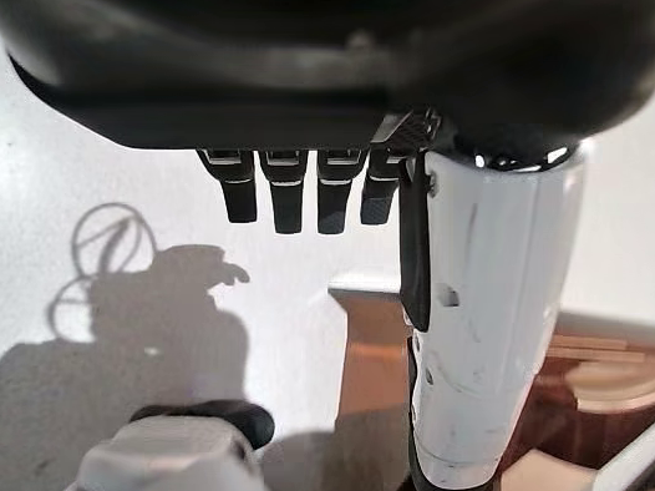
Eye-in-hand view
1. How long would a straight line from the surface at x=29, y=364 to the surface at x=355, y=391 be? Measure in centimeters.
About 41.9 cm
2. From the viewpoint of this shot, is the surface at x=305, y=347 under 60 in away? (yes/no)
Yes
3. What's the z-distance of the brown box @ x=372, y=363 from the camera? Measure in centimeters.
About 61.8 cm
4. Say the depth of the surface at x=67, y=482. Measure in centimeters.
About 43.5 cm
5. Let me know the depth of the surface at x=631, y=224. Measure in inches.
About 38.0 in
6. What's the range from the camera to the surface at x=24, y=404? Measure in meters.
About 0.439 m
